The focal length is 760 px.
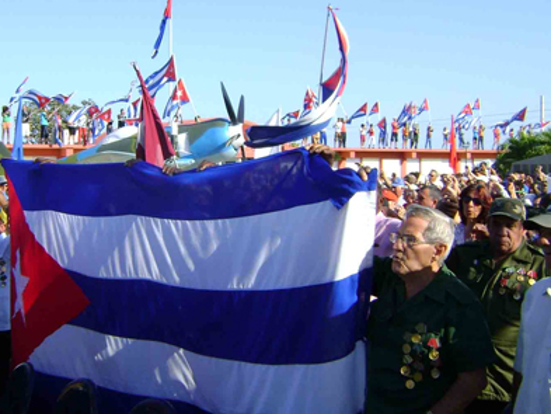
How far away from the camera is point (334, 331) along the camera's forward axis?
143 inches

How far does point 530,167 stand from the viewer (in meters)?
24.8

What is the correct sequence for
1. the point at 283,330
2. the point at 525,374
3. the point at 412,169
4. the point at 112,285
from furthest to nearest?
1. the point at 412,169
2. the point at 112,285
3. the point at 283,330
4. the point at 525,374

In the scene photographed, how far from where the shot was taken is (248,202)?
13.5ft

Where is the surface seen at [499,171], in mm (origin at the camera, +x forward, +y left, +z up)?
(35505, -10277, 1623)

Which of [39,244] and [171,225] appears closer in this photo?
[171,225]

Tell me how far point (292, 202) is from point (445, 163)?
132ft

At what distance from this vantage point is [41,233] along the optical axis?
5.61 m

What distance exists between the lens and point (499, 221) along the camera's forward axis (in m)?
4.20

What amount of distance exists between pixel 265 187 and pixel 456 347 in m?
1.32

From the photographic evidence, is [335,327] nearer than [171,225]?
Yes

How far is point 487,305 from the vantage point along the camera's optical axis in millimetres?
4181

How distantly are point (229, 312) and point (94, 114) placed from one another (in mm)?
37177

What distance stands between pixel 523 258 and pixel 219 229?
168 cm

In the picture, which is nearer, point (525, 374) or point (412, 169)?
point (525, 374)

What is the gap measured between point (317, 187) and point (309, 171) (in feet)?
0.33

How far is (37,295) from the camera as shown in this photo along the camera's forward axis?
18.1 ft

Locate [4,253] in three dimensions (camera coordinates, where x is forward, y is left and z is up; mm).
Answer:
(5997, 2166, -372)

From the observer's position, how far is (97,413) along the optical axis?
181 inches

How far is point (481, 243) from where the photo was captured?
451cm

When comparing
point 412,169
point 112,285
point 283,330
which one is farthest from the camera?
point 412,169

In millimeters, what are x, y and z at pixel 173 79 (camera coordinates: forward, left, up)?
(17200, 2340, 2918)

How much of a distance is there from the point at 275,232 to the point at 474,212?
2233 mm
